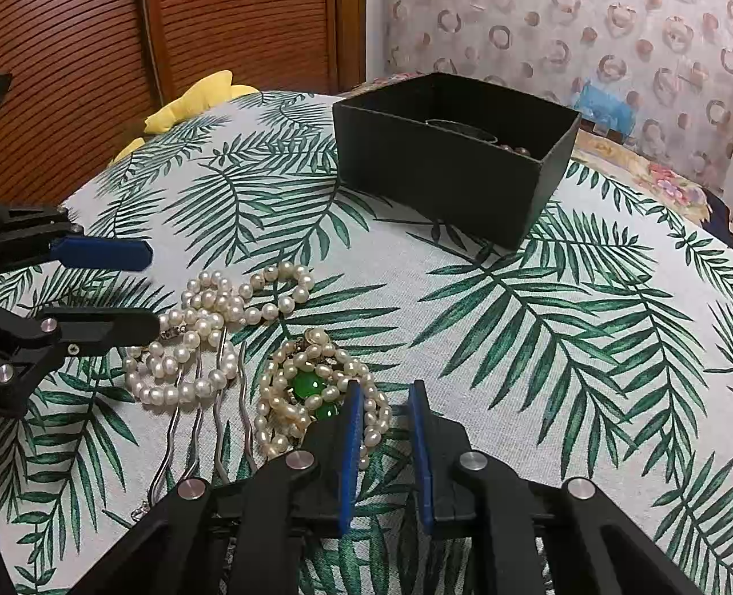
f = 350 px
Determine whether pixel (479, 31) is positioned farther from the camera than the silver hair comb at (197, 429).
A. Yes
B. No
A. Yes
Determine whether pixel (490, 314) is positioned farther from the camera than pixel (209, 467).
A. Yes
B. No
A. Yes
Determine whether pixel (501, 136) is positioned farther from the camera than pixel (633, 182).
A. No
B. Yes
A. No
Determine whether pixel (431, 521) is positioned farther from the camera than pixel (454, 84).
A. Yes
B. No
B. No
